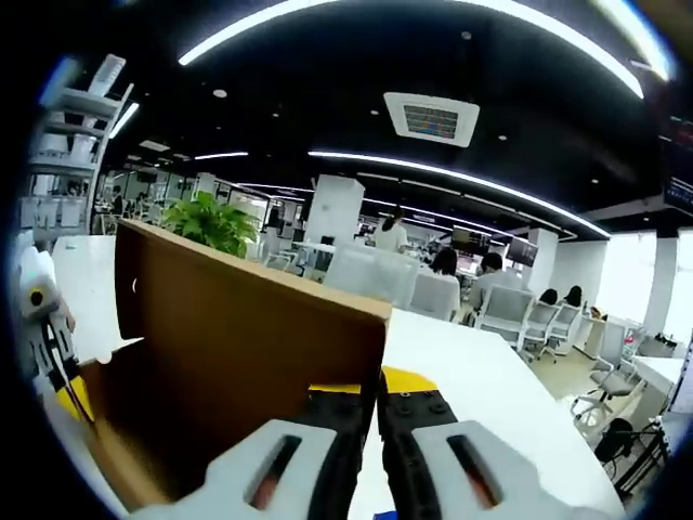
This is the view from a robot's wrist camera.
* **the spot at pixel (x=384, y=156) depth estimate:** 3.75 m.
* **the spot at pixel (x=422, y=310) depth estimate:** 1.63 m.
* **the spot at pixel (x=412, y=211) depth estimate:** 4.88 m.
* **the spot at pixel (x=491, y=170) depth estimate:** 3.10 m.
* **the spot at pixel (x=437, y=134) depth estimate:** 2.36 m.
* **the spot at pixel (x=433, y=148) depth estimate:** 3.04 m.
